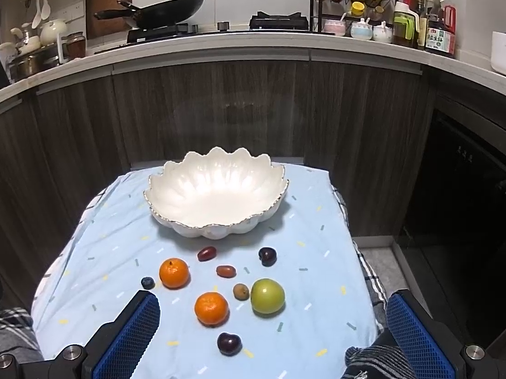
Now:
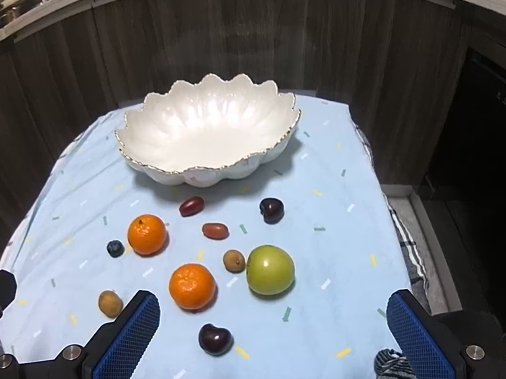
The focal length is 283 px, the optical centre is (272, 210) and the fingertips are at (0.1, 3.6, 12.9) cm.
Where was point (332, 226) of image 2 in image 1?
[313, 267]
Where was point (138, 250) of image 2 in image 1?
[167, 284]
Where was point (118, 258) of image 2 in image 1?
[150, 290]
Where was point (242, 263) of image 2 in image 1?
[247, 293]
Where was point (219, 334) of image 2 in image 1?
[232, 339]
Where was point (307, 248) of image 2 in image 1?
[294, 283]
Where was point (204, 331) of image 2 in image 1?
[220, 338]
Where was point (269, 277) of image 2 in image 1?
[267, 300]
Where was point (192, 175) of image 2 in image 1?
[209, 230]
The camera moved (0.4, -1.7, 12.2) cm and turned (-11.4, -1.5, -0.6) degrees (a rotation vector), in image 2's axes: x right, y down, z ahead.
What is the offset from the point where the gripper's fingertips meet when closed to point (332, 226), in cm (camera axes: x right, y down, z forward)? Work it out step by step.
Match in image 1: (313, 267)
Lens distortion: small
With the camera's turn undone = (313, 267) rotated by (11.4, 1.5, 0.6) degrees = (319, 211)
Parallax in y = 211 - 226 = -15 px
Pixels from centre = 211 - 210 = 1 px
Depth = (focal length * move down - pixels from centre * move ahead) / parallax = (283 * (-1.7) - 1 * 12.2) / (-15) = (-481.1 - 12.2) / (-15) = -493.3 / (-15) = 32.9 cm
Right of the camera = (x - centre x) * depth / focal length = (332 - 272) * 32.9 / 283 = 7.0 cm
Down from the camera = (y - centre y) * depth / focal length = (226 - 210) * 32.9 / 283 = 1.9 cm
From the fingertips = (right, down, depth) - fingertips = (7.0, 1.9, 32.9) - (0.1, 3.6, 12.9) = (6.9, -1.7, 20.0) cm
Is that point where the fingertips would close? no
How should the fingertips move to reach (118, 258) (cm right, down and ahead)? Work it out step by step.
Match in image 1: (150, 290)
Lens distortion: too large to triangulate
Depth: about 30.1 cm
Right of the camera: about -18.7 cm
Down from the camera: about 5.7 cm
From the fingertips = (right, down, depth) - fingertips = (-18.7, 5.7, 30.1) - (0.1, 3.6, 12.9) = (-18.8, 2.1, 17.2) cm
Is that point where the fingertips would close? no
